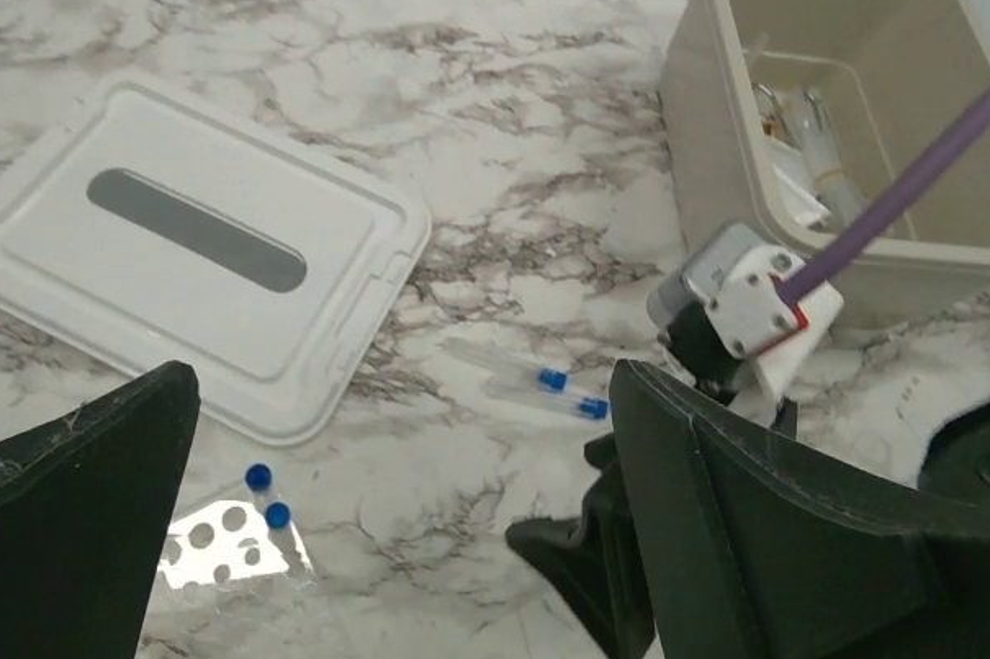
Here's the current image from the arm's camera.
**Question:** Turn this photo upside down. Is the gripper then to the right or left of the small blue cap near (274, 514)?
**Answer:** left

**Question:** Where should a highlight box go to cover the lid near (182, 241), left or right?
**Answer:** left

**Question:** Should a planner that only sees the left half of the picture be able to grasp the lid near (182, 241)?
**Answer:** yes

